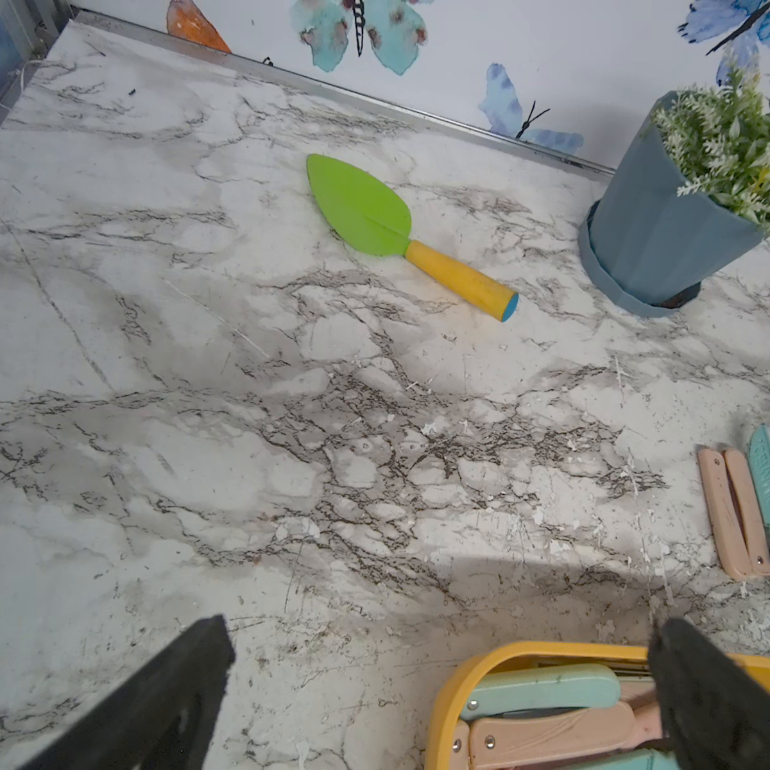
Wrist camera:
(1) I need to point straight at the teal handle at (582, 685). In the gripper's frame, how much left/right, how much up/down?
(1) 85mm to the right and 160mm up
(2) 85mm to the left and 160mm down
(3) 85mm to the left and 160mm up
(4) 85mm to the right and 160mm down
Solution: 4
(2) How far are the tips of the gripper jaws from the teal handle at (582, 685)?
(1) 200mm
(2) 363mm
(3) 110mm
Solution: 1
